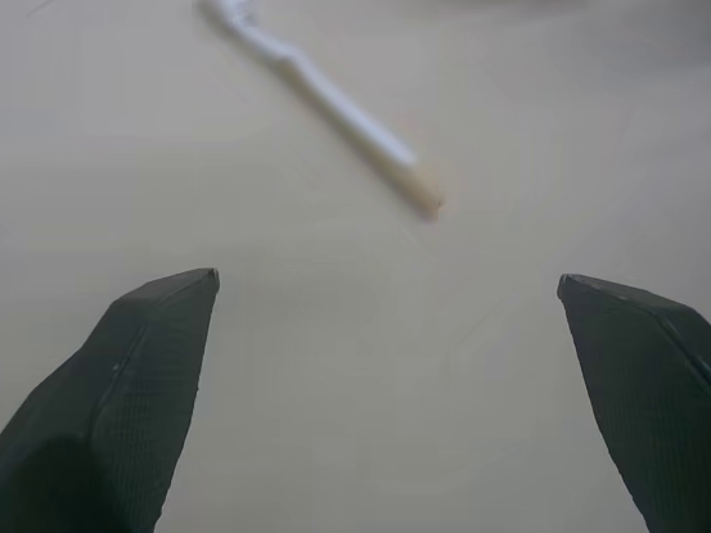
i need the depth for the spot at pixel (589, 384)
9 centimetres

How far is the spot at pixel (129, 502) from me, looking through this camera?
6 centimetres

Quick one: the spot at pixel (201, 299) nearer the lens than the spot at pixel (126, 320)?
no

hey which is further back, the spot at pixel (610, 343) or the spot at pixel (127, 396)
the spot at pixel (610, 343)

